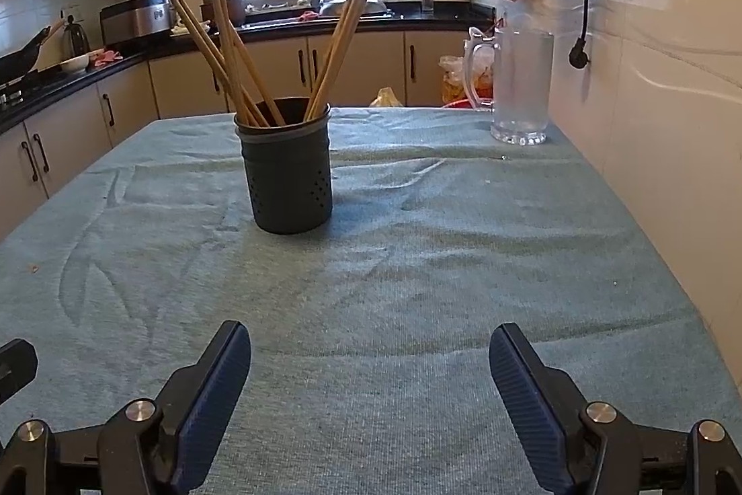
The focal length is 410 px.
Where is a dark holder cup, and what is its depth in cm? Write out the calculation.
Location: (289, 171)
Endpoints: (245, 167), (330, 164)
Apparent span = sqrt((330 - 245)**2 + (167 - 164)**2) = 85 px
Physical span ~ 7.2 cm
Distance = focal length * physical span / apparent span = 410 * 7.2 / 85 = 34.7 cm
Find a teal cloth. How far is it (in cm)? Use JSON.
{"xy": [371, 489], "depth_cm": 16.6}
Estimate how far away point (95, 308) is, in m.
0.27
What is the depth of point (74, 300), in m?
0.28
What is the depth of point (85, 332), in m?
0.25
